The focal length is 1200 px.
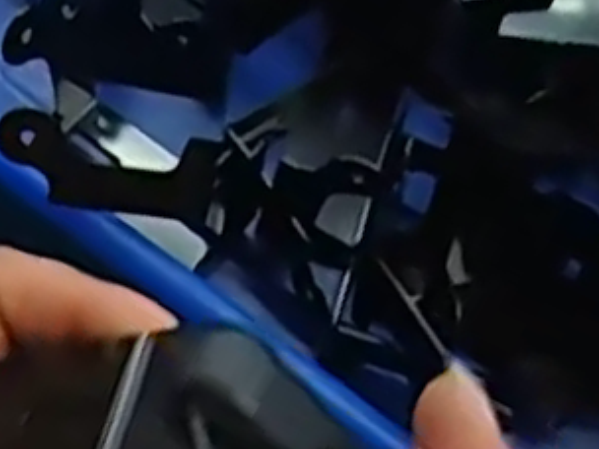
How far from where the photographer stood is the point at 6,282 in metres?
0.216

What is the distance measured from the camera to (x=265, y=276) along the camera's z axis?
333mm

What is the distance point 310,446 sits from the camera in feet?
0.662

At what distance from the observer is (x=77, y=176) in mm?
286

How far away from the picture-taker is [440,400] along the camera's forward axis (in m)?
0.215

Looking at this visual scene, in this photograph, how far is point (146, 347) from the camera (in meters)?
0.181

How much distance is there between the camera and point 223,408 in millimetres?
197

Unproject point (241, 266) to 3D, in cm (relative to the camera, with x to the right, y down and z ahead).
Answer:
(-1.6, 1.2, 33.2)

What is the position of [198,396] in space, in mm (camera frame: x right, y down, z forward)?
(-16, 28, 195)

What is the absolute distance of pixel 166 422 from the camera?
194 millimetres

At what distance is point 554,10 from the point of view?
30.3 cm
